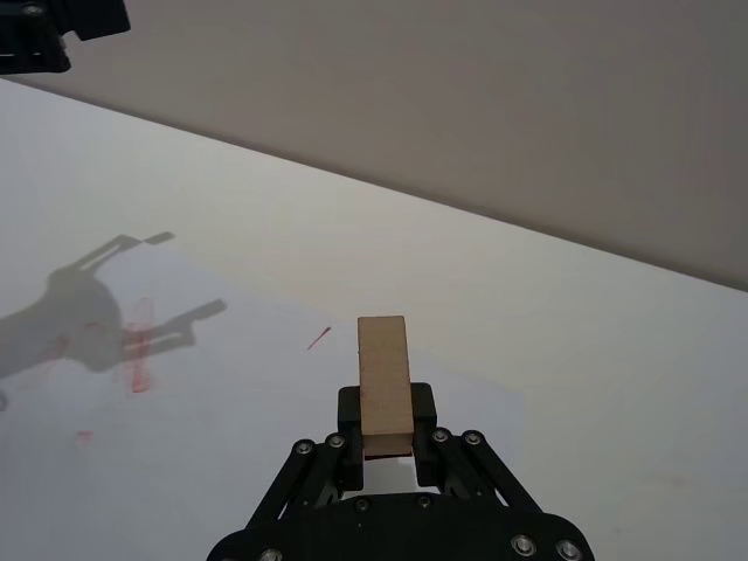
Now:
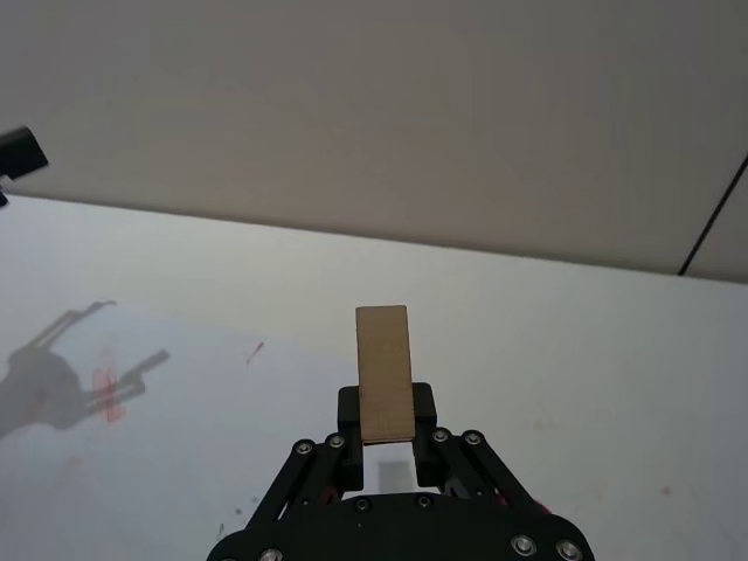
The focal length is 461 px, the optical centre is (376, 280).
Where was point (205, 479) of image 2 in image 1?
[250, 466]
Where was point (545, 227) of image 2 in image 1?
[676, 235]
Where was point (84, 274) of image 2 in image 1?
[142, 197]
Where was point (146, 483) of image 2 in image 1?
[181, 456]
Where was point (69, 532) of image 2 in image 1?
[86, 497]
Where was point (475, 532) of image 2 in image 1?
on the gripper
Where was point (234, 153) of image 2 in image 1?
[326, 90]
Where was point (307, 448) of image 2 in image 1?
on the gripper
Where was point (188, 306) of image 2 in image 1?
[253, 254]
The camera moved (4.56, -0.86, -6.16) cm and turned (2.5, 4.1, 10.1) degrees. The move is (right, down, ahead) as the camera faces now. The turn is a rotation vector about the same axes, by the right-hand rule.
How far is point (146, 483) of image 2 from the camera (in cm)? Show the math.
Match in image 1: (181, 456)
Lens distortion: small
With the camera's turn undone = (181, 456) rotated by (-2.5, -4.1, -10.1) degrees = (175, 522)
Disparity in y = 522 − 483 = 39 px
Pixels from centre = 522 − 280 = 242 px
Depth = (focal length × move down − pixels from centre × move ahead) / disparity = (461 × (-0.86) − 242 × (-6.16)) / 39 = (-396.46 − (-1490.72)) / 39 = 1094.26 / 39 = 28.1 cm
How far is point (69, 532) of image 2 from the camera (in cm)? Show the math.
Match in image 1: (86, 497)
Lens distortion: small
With the camera's turn undone = (86, 497) rotated by (-2.5, -4.1, -10.1) degrees = (78, 588)
Disparity in y = 588 − 532 = 56 px
Pixels from centre = 588 − 280 = 308 px
Depth = (focal length × move down − pixels from centre × move ahead) / disparity = (461 × (-0.86) − 308 × (-6.16)) / 56 = (-396.46 − (-1897.28)) / 56 = 1500.82 / 56 = 26.8 cm
